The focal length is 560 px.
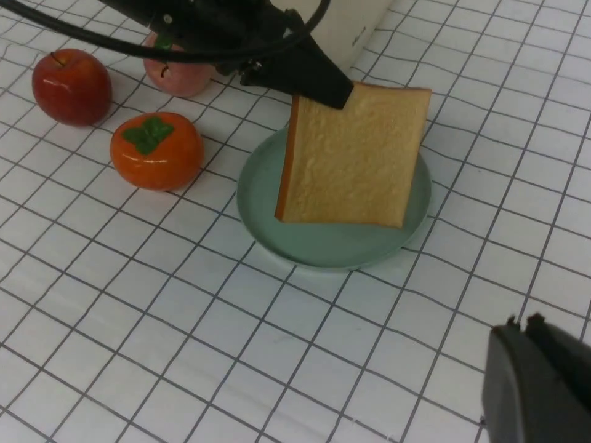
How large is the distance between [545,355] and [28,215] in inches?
22.73

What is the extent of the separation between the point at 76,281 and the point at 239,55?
0.289m

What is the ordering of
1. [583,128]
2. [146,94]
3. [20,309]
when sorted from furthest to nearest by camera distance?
[146,94] → [583,128] → [20,309]

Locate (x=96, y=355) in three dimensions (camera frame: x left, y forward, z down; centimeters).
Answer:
(16.8, 47.6, 11.4)

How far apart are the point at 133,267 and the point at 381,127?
0.862 feet

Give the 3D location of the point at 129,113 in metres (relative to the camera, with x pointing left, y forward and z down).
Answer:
(0.191, 0.651, -0.125)

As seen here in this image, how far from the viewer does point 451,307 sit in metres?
0.470

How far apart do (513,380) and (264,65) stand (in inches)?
12.47

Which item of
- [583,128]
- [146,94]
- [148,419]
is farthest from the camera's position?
[146,94]

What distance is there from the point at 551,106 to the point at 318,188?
30.1cm

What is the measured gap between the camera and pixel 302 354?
459mm

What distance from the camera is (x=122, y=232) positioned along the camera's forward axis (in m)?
0.551

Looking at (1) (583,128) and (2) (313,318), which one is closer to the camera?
(2) (313,318)

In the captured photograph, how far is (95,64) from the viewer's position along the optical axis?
1.981 ft

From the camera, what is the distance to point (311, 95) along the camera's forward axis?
0.407 m

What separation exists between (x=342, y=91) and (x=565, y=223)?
251 millimetres

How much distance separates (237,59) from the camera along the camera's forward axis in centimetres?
35.4

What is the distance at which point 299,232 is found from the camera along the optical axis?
526 mm

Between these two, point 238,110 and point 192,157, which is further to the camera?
point 238,110

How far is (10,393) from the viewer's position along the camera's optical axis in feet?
1.524

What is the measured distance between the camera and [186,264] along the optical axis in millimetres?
522

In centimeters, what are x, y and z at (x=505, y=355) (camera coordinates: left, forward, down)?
(-3.6, 9.6, 2.3)

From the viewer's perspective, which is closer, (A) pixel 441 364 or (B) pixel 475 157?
(A) pixel 441 364
